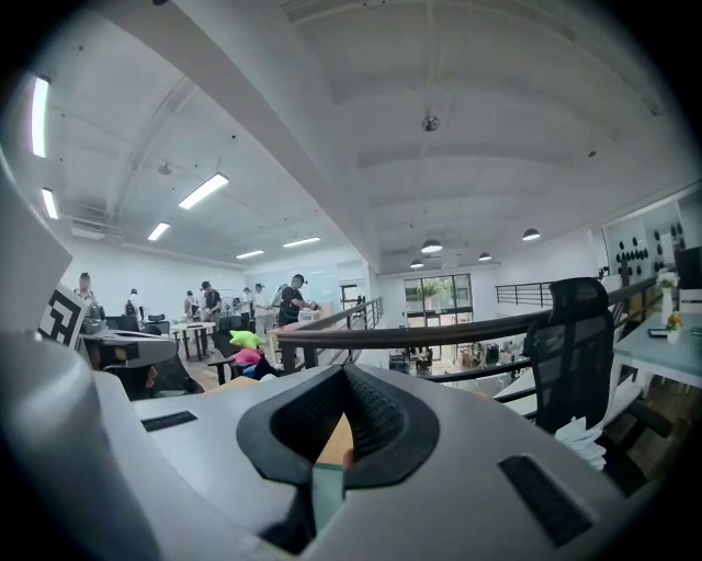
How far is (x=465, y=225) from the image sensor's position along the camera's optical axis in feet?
15.862

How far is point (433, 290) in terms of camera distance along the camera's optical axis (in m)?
6.346

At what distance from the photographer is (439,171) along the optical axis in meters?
2.796

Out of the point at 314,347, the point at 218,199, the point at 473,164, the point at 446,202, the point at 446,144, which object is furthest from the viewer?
the point at 446,202

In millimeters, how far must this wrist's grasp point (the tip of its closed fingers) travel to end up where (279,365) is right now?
1715

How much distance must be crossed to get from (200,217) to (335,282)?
172.94 inches

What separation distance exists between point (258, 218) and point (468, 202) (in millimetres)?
5864

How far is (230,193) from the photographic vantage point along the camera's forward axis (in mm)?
2976

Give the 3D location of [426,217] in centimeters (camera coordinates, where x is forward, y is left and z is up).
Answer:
(455.0, -235.9, 195.0)

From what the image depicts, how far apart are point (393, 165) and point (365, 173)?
1.836ft

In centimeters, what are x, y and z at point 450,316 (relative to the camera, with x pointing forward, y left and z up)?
(615.8, -422.8, -140.7)

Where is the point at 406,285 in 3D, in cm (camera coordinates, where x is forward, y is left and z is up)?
(666.7, -242.9, -14.0)

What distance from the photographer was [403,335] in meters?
0.658

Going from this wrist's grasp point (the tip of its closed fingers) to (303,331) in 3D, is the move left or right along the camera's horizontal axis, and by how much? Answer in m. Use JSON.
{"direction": "left", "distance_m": 0.217}

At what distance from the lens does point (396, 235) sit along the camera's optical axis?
570.6 cm

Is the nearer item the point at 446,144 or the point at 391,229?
the point at 446,144

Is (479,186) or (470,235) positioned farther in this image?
(470,235)

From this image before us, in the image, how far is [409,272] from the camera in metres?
6.593

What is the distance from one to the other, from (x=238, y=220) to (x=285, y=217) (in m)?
1.389

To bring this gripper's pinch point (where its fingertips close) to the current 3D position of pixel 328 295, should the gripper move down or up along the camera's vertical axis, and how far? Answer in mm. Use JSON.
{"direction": "down", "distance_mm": 367}

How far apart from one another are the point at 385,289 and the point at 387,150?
17.017 ft

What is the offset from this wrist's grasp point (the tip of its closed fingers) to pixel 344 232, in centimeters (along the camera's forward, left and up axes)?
(239.2, 3.7, 81.3)

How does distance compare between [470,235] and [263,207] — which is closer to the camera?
[263,207]

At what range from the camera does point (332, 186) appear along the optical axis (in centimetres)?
143.3

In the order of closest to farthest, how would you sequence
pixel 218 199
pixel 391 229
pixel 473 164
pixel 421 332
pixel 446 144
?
1. pixel 421 332
2. pixel 446 144
3. pixel 473 164
4. pixel 218 199
5. pixel 391 229

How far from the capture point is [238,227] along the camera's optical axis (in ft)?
14.543

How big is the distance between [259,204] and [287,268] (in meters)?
2.323
